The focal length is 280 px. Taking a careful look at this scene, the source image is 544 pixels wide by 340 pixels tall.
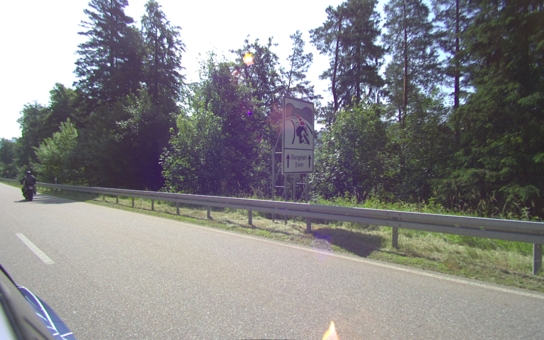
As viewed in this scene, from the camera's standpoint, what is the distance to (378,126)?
44.5ft

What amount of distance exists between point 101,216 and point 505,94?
16157 mm

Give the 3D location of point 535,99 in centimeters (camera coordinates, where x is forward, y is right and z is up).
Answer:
(1011, 957, 241)

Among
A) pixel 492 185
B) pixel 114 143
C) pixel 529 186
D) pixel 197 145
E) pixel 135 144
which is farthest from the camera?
pixel 135 144

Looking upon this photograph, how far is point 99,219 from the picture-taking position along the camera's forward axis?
31.3 ft

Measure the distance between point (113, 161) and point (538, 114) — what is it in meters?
26.6

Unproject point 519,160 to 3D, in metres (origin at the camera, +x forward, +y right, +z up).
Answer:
(10.49, 9.34, 0.31)

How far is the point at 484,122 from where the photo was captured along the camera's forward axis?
456 inches

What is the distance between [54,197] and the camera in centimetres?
2013

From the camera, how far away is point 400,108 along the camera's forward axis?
95.6 feet

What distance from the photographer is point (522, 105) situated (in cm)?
1108

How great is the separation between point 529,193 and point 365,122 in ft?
22.2

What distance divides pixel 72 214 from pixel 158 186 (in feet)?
56.7

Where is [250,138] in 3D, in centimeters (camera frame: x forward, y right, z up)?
(2221, -135, 233)

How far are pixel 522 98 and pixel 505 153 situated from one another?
2746 mm

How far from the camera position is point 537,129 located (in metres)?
10.9

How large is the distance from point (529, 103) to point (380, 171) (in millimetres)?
6774

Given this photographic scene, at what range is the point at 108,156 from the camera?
23.2m

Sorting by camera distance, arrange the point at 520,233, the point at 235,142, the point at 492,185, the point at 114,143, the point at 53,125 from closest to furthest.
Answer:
the point at 520,233 < the point at 492,185 < the point at 235,142 < the point at 114,143 < the point at 53,125

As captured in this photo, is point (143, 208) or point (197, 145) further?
point (197, 145)

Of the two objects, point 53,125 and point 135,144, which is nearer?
point 135,144

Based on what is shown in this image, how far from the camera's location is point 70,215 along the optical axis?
10.6 metres

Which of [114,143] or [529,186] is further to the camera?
[114,143]
